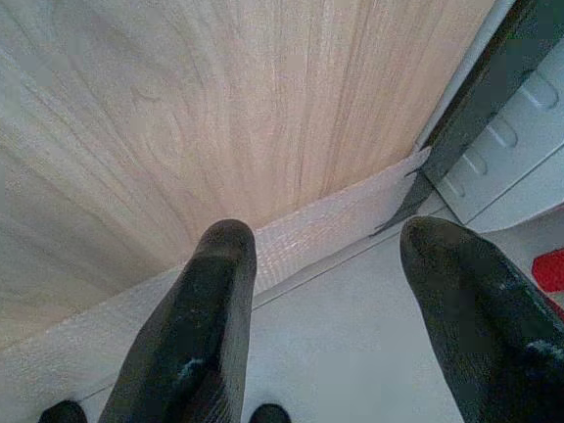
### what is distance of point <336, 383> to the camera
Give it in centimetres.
63.3 centimetres.

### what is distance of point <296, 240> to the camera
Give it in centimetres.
51.6 centimetres.

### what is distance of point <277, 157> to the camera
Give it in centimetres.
32.5 centimetres.

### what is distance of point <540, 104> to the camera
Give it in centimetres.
43.4 centimetres.

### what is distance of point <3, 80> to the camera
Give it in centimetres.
15.9 centimetres.

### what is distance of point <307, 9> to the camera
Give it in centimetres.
20.6 centimetres.

